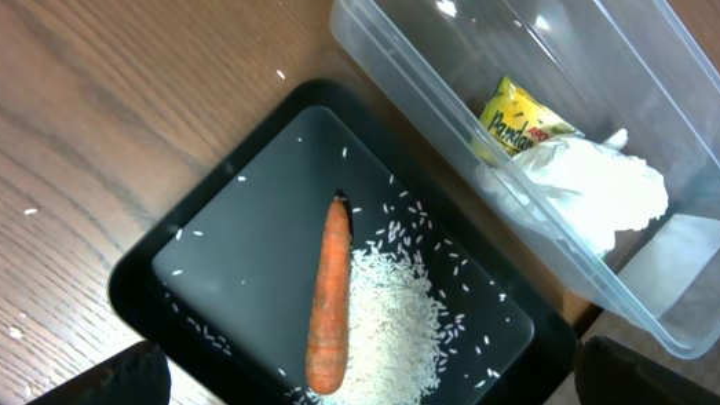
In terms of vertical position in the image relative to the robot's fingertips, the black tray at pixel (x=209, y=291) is further up.
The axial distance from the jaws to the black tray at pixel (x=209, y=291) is 16.9 cm.
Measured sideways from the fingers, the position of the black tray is 10.4 cm to the left.
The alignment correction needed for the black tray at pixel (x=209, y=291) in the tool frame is 10.4 cm to the left and 11.0 cm down.
